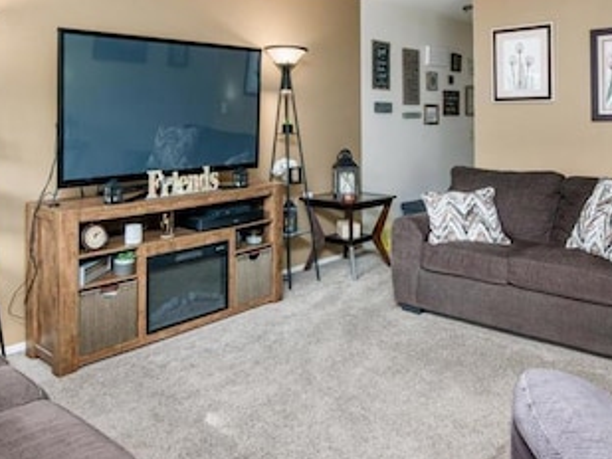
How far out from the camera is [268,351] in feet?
11.4

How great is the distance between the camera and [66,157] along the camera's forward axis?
11.3 feet

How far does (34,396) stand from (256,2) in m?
3.48

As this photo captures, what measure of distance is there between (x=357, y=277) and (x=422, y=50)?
8.45ft

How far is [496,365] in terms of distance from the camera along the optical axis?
319cm

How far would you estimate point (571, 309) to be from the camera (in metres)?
3.29

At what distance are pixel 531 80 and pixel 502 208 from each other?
1.09 m

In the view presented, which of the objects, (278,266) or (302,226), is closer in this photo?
(278,266)

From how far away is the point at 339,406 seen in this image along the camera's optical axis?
277cm

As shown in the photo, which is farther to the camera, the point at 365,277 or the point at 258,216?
the point at 365,277

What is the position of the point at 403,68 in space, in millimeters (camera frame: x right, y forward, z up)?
(949, 5923, 1574)

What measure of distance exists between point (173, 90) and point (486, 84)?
7.95 feet

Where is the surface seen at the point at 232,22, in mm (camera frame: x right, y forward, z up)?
(-522, 4415, 1495)

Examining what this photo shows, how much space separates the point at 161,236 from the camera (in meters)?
3.71

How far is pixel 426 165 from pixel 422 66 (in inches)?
39.6

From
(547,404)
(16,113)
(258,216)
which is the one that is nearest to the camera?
(547,404)

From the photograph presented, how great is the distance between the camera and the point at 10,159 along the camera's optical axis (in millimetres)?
3390

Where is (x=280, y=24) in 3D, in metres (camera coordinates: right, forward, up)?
(-0.20, 4.77, 1.60)

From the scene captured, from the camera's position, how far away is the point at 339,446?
2.43 m

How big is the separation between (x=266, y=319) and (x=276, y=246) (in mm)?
563

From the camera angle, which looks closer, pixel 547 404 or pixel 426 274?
pixel 547 404

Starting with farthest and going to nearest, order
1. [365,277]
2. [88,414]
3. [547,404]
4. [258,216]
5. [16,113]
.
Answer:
[365,277] → [258,216] → [16,113] → [88,414] → [547,404]

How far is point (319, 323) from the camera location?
3923mm
